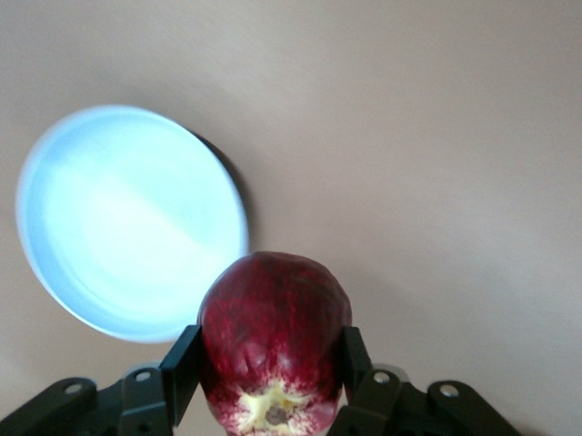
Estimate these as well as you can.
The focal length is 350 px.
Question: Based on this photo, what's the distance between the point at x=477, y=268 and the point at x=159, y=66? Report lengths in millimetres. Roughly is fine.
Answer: 318

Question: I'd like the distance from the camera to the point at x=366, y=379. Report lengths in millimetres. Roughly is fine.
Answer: 112

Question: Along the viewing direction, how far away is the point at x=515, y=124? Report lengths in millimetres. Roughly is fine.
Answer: 273

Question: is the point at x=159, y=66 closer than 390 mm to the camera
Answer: Yes

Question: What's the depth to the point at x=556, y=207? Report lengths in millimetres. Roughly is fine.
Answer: 283

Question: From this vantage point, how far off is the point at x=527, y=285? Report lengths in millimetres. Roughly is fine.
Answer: 298

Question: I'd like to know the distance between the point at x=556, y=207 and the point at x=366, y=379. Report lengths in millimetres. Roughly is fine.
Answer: 262

